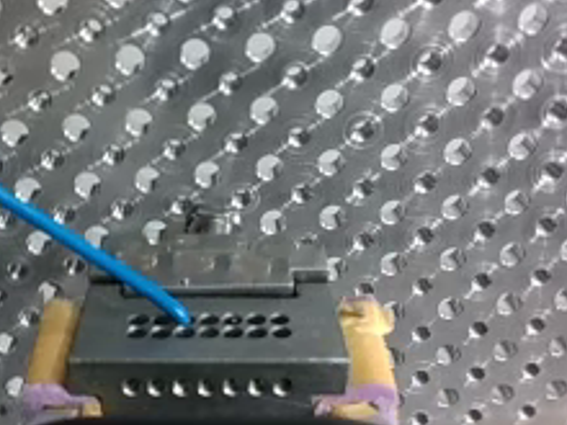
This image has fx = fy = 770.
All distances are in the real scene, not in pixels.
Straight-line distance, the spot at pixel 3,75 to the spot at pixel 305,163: 0.098 m.
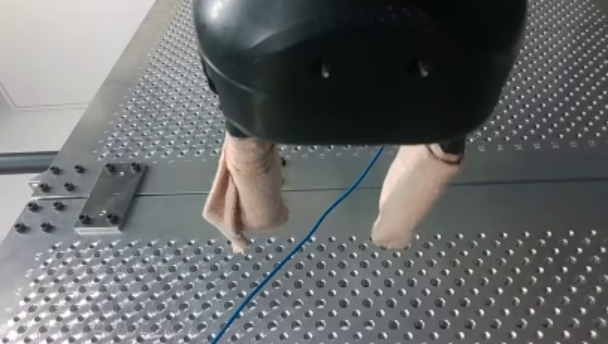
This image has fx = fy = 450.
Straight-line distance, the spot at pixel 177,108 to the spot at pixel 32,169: 0.214 m.
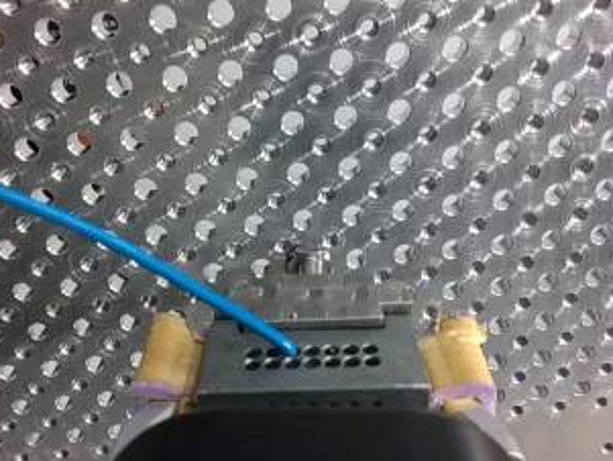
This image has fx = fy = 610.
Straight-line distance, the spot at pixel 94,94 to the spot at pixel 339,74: 0.088 m.
